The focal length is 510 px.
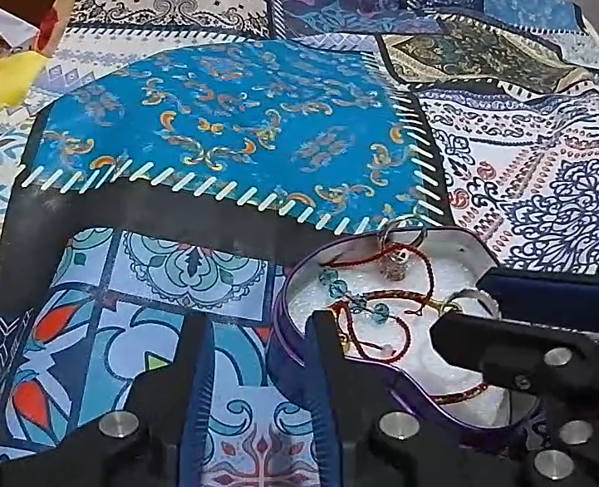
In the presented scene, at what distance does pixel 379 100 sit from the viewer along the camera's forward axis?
13.13 inches

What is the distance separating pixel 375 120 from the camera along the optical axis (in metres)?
0.30

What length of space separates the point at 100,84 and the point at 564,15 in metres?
0.74

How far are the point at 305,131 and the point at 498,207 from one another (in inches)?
4.79

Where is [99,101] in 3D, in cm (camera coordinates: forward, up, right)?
(25.3, 7.6, -10.8)

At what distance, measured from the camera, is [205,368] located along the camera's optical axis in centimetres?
10.6

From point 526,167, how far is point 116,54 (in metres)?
0.39

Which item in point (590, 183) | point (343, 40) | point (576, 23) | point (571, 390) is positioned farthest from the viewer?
point (576, 23)

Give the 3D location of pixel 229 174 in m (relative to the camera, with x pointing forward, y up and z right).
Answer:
(0.243, 0.033, -0.033)

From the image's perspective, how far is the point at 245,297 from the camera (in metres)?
0.21

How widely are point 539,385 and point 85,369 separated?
0.15m

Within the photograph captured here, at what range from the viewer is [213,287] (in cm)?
20.6

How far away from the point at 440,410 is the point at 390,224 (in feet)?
0.41

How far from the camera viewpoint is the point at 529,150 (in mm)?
317

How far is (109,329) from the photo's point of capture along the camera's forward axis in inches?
7.12

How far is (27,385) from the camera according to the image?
161 mm

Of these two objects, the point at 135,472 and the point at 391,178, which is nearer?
the point at 135,472

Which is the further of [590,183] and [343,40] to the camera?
[343,40]

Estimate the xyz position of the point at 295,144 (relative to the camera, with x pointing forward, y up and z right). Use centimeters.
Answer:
(28.5, 5.6, -0.2)

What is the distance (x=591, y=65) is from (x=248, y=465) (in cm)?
67.5

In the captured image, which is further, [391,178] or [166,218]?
[391,178]

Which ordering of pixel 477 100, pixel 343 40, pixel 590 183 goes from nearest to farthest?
pixel 590 183
pixel 477 100
pixel 343 40

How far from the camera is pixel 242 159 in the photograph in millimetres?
254
